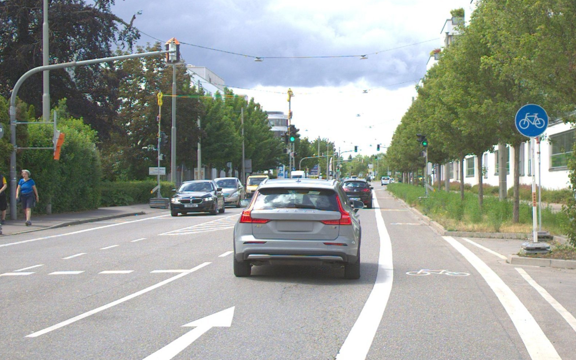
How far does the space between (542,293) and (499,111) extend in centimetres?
1583

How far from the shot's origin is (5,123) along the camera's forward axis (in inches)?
1401

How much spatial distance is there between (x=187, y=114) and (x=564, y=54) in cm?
5957

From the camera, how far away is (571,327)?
1249cm

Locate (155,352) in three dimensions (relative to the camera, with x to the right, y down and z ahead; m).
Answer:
(-1.11, 1.43, 10.47)

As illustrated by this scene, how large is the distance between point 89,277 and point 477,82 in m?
16.4

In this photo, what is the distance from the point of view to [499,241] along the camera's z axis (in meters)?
29.6

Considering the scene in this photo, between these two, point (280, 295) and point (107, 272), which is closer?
point (280, 295)

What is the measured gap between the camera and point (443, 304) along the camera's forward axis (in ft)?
48.4

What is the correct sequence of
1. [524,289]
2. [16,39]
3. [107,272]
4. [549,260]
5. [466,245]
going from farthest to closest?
1. [16,39]
2. [466,245]
3. [549,260]
4. [107,272]
5. [524,289]

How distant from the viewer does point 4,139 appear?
35552mm

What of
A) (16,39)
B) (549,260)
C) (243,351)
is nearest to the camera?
(243,351)

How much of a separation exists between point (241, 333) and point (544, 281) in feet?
25.5

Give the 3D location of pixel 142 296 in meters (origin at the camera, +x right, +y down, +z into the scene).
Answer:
(-1.77, 1.41, 15.33)

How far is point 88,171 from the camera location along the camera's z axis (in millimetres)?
51570

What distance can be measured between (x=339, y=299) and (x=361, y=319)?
2.17 metres

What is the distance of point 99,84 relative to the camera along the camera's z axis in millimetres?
67859

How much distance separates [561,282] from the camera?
1797 cm

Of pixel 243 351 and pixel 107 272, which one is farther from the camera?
pixel 107 272

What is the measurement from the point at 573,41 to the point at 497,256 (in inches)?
186

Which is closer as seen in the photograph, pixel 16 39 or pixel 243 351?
pixel 243 351

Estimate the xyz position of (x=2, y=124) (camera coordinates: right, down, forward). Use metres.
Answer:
(-9.73, -1.87, 42.92)

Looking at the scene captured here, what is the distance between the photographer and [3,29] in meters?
65.9
